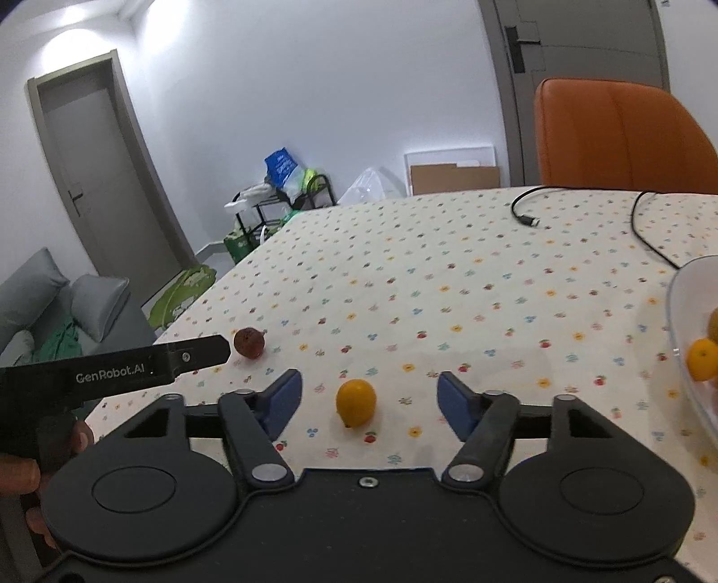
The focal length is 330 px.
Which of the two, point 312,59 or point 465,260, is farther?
point 312,59

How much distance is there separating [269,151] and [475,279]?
6.399ft

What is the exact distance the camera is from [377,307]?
0.923 ft

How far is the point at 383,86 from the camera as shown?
4.659ft

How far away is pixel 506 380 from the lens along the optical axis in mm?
187

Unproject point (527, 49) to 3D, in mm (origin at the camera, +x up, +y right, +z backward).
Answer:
(1093, 696, -1052)

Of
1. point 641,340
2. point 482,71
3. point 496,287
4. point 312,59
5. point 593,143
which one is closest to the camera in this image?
point 641,340

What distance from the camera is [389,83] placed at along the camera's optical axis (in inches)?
55.09

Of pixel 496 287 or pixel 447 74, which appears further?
pixel 447 74

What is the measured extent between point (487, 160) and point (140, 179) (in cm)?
245.9

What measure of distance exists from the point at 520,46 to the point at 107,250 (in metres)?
2.806

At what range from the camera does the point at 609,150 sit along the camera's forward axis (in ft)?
1.430

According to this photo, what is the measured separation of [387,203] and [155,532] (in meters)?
0.484

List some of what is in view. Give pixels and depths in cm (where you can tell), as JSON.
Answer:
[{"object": "orange chair", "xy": [619, 134], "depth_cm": 43.3}, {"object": "white plate", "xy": [682, 314]}, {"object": "black cable", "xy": [633, 219]}, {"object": "small yellow-orange fruit", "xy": [356, 402], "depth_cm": 18.6}]

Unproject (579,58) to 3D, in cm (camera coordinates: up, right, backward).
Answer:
(104.9, 92.7, -97.0)

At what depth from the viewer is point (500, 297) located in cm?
25.0

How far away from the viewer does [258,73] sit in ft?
5.109

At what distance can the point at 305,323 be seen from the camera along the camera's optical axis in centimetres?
29.0
